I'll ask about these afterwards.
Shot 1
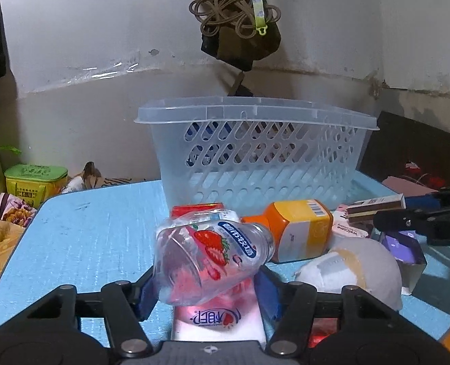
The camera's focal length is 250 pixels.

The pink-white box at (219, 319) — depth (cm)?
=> 12.4 cm.
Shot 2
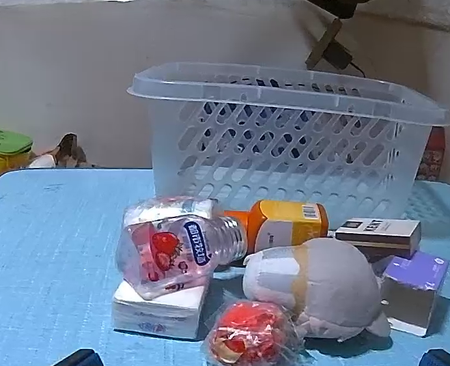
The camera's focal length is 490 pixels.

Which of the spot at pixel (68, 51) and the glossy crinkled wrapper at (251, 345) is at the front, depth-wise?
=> The glossy crinkled wrapper at (251, 345).
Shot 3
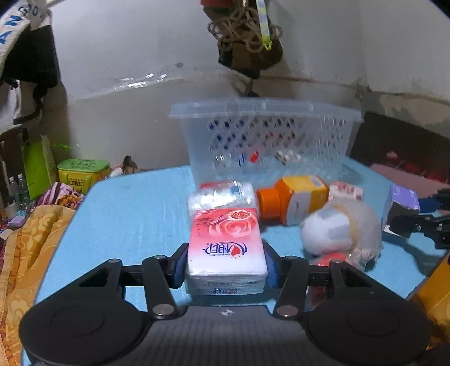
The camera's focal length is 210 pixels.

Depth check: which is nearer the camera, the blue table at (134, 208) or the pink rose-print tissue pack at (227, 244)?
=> The pink rose-print tissue pack.
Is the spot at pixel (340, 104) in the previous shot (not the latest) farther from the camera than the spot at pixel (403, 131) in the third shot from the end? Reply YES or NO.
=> NO.
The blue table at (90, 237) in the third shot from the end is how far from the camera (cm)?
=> 24.5 cm.
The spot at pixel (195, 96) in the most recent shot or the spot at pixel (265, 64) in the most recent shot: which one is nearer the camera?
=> The spot at pixel (265, 64) in the most recent shot.
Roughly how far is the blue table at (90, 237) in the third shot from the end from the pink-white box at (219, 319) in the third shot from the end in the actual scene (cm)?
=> 19.0 cm.
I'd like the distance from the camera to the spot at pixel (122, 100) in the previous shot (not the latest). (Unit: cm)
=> 119.3 cm.
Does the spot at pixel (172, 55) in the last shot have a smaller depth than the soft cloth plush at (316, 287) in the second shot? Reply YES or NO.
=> NO.
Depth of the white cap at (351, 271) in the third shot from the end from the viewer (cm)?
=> 13.4 cm.
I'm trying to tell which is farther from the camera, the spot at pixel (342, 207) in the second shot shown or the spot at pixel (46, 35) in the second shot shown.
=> The spot at pixel (46, 35) in the second shot shown.
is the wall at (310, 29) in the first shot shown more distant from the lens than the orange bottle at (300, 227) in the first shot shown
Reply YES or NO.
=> YES.
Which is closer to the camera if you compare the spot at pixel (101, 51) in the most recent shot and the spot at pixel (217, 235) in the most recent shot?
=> The spot at pixel (217, 235) in the most recent shot.
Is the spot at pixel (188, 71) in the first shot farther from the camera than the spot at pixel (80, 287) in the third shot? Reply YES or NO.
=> YES.
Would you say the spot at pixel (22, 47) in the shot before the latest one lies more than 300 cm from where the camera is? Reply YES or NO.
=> NO.
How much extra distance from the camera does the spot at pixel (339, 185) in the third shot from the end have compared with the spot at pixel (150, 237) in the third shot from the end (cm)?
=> 4.4 cm.
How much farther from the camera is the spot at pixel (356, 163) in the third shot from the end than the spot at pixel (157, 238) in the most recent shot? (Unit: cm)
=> 6.9 cm.
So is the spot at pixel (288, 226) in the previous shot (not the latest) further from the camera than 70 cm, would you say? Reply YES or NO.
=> NO.
